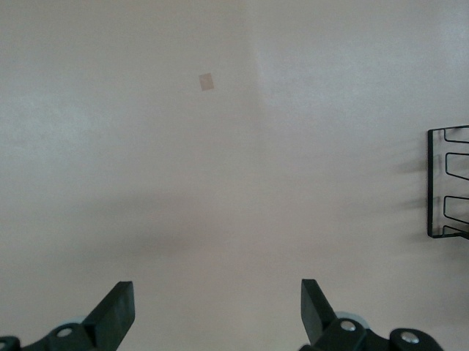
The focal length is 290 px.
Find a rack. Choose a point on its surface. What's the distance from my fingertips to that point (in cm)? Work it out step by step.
Where the fingertips would meet: pixel (218, 285), depth ≈ 16.4 cm
Rack: pixel (448, 183), depth ≈ 57.7 cm
Forward = object depth - fingertip depth = 57.7 - 16.4 = 41.3 cm
Right of the fingertips ≈ 44.5 cm
Down from the fingertips ≈ -5.3 cm
Distance = √(forward² + right² + down²) = √(41.3² + 44.5² + (-5.3)²) = 60.9 cm
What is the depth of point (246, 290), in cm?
60.8
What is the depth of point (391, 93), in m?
0.551
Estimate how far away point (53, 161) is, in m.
0.564
